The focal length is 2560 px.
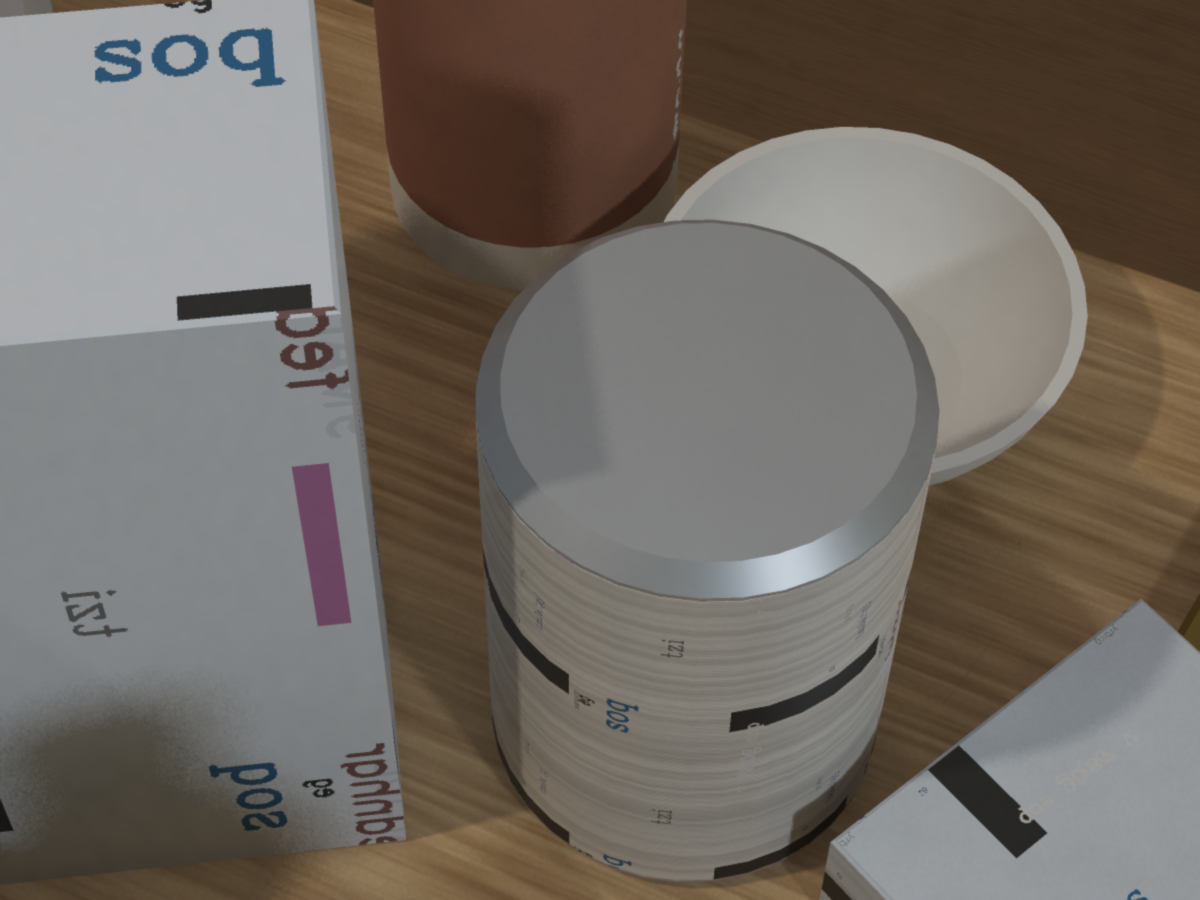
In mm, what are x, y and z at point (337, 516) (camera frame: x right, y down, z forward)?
(-40, 10, 385)

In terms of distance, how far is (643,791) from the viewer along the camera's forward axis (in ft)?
1.453

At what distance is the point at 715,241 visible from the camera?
421mm

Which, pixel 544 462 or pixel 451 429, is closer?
pixel 544 462

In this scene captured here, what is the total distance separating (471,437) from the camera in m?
0.532

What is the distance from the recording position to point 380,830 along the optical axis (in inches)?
18.69

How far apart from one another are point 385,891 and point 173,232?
0.167 metres

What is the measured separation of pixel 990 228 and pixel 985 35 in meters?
1.366

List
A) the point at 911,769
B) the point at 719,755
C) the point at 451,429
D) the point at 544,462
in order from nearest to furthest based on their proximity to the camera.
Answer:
the point at 544,462, the point at 719,755, the point at 911,769, the point at 451,429

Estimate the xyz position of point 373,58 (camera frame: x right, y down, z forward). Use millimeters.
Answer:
(-52, -91, 591)

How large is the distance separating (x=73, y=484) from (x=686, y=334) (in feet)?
0.333

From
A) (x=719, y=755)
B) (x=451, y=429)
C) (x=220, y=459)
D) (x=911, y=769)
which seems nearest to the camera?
(x=220, y=459)

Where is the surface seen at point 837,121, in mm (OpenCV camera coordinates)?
(169, -233, 1817)

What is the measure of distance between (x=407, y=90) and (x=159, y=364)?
0.181 m

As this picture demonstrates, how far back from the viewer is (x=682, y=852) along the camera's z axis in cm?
46.1

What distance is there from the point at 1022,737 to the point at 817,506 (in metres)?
0.092

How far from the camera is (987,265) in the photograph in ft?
1.769

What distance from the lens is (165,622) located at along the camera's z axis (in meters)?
0.404

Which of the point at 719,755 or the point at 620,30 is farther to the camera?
the point at 620,30

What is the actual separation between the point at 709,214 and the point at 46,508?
0.654ft

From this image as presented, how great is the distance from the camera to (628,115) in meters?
0.517

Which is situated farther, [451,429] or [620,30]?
[451,429]

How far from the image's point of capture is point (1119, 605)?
51.0cm
